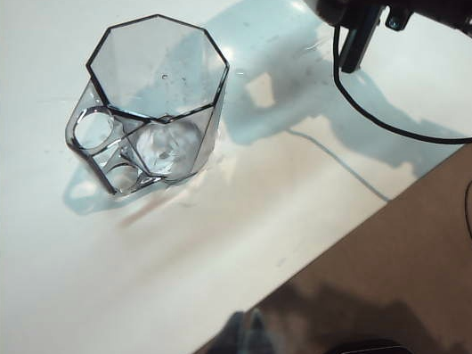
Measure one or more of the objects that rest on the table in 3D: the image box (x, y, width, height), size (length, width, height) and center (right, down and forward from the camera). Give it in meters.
clear plastic cup: [66, 14, 163, 180], [0.100, 0.082, 0.101], [-0.061, -0.046, 0.294] m

